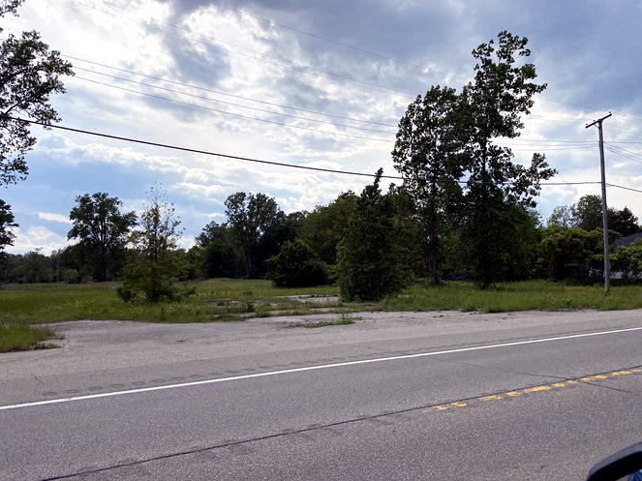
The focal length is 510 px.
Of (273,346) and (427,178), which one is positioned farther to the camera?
(427,178)

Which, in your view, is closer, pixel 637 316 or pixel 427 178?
pixel 637 316

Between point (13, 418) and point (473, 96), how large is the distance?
41.2m

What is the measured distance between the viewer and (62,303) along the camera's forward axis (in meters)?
30.5

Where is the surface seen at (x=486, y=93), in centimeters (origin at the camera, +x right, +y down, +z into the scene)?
(1304, -1159, 4055)

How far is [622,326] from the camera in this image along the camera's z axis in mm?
15179

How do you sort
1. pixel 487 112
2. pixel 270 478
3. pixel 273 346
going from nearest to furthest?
pixel 270 478
pixel 273 346
pixel 487 112

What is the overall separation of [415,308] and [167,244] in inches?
509

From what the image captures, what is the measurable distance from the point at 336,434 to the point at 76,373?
572 cm

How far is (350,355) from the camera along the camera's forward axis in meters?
10.4

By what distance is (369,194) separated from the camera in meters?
30.8

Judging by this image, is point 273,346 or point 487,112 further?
point 487,112

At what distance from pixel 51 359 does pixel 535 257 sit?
58925 millimetres

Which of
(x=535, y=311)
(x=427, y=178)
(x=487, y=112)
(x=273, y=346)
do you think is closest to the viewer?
(x=273, y=346)

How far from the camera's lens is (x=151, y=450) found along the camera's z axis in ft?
16.1

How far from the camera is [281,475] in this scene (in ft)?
14.2

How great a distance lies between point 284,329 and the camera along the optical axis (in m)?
16.4

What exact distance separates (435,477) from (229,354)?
23.7 feet

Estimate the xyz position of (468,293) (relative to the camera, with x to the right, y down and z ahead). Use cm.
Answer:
(940, 340, 3282)

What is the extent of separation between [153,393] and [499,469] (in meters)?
4.82

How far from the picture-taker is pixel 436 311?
22897 mm

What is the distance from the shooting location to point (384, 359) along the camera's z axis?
9851mm

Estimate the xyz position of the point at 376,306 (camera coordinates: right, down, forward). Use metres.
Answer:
(2.65, 3.17, 24.65)
